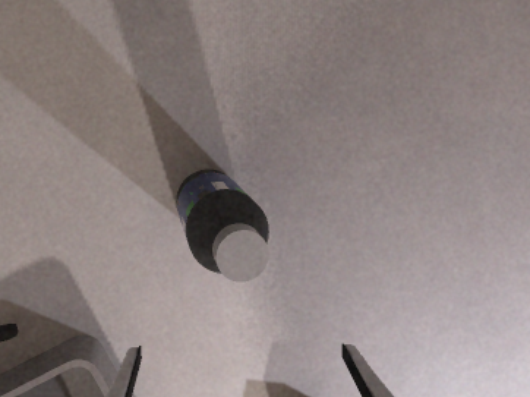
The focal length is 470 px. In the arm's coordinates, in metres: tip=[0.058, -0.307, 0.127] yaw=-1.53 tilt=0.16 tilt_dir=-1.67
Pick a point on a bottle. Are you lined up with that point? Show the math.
Bottle: pixel (223, 226)
Where the gripper would land: (194, 232)
Error right in the picture ≈ 0.014 m
Error up in the picture ≈ 0.008 m
Picture right, in the arm's axes = (cos(yaw), sin(yaw)) = (cos(-1.53), sin(-1.53)) = (0.041, -0.999)
Picture up, in the arm's axes = (-sin(yaw), cos(yaw)) = (0.999, 0.041)
Move = error right × picture right + error up × picture up = 0.014 × (0.041, -0.999) + 0.008 × (0.999, 0.041) = (0.009, -0.014) m
Goal = tip + move = (0.058, -0.307) + (0.009, -0.014) = (0.067, -0.321) m
Distance to move = √(0.009² + (-0.014)²) = 0.017 m
Lined up (within 0.02 m)? 0.017 < 0.02, so yes
